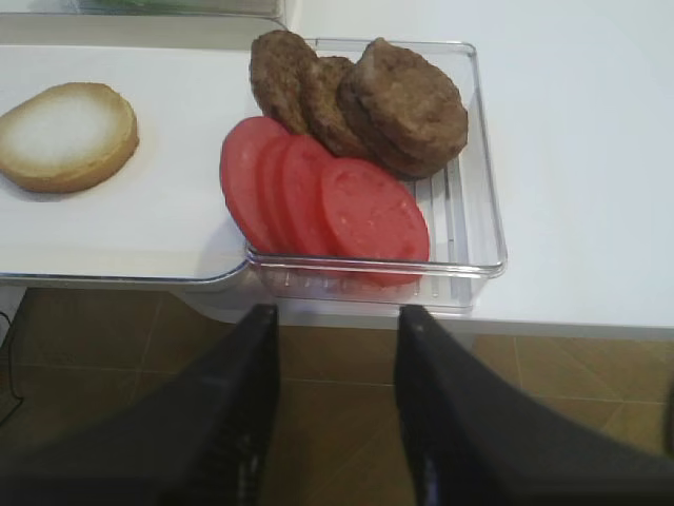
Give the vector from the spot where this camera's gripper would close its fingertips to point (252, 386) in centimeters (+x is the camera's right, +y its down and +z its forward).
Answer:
(-1.5, 0.1, -3.1)

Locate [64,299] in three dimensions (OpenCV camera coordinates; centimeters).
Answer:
(-65.1, 14.8, 122.6)

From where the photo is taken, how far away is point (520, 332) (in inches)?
11.78

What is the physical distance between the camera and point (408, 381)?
10.5cm

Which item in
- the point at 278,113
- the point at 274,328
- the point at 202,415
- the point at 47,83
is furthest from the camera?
the point at 47,83

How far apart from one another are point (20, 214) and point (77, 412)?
35.32 inches

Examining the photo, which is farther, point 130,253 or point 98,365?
point 98,365

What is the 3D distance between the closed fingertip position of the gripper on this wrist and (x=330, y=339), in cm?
107.0

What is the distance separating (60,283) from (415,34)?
1.133ft

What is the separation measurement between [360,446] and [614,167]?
2.741 feet

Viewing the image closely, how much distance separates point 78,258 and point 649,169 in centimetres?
38.4

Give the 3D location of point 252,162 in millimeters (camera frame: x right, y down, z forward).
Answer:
(-45, -38, 266)

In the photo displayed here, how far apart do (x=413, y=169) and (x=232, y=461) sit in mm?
267

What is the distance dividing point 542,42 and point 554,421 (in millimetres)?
452

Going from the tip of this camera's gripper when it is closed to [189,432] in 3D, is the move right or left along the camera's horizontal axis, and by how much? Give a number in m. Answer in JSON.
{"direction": "left", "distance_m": 0.018}

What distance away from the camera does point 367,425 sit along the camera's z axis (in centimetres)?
106.4

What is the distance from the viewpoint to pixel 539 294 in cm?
30.4

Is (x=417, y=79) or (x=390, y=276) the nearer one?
(x=390, y=276)

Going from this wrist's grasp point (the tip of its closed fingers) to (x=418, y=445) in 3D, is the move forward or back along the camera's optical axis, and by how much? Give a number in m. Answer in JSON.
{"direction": "back", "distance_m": 0.026}

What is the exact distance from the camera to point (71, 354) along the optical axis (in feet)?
3.760

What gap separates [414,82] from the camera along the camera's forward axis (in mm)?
339

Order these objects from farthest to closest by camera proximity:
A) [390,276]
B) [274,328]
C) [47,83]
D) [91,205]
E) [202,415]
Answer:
[47,83], [91,205], [390,276], [274,328], [202,415]

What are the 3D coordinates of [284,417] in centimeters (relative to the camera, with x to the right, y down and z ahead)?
(-11.4, 37.5, 107.0)

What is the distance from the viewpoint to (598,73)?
427 mm

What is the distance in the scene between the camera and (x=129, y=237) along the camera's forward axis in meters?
0.322

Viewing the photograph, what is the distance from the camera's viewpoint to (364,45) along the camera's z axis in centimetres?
36.6
